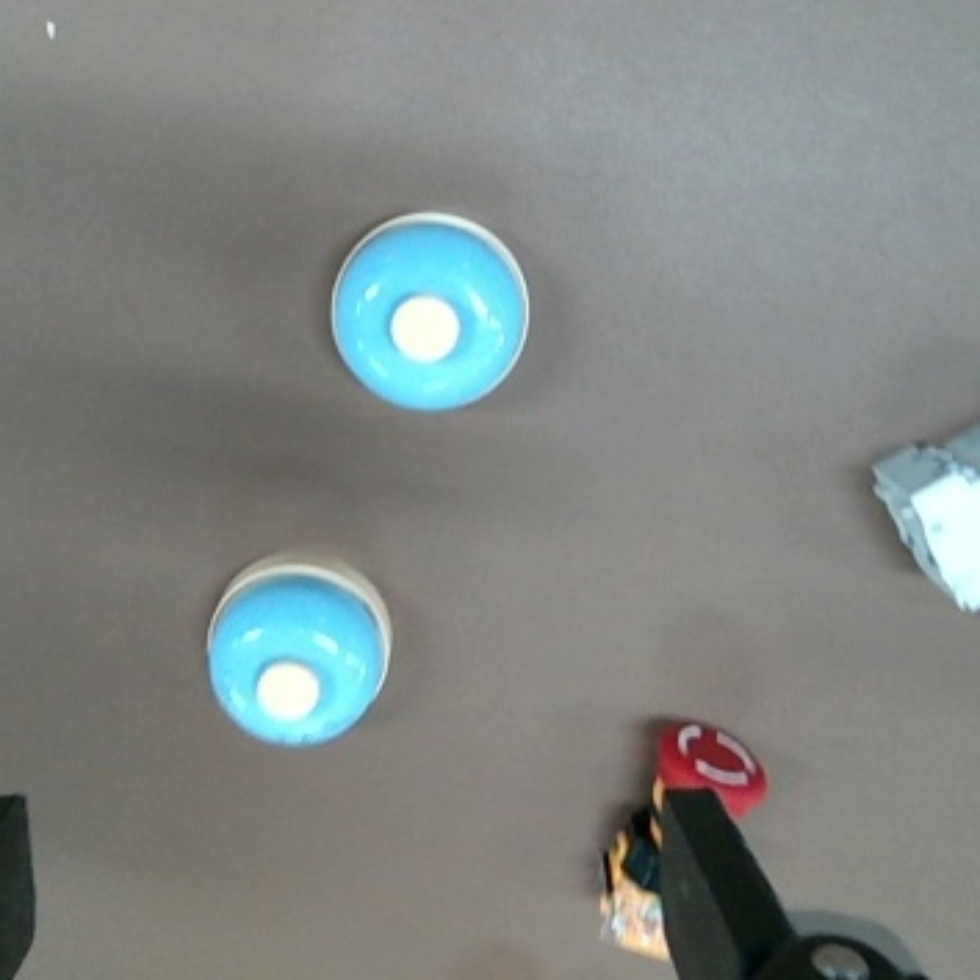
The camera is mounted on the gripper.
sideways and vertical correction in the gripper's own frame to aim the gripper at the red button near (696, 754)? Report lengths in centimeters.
It's 10.8 centimetres to the right and 7.7 centimetres down in the gripper's frame.
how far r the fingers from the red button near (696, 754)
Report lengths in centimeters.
Distance from the fingertips to the red button near (696, 754): 23.4 centimetres.
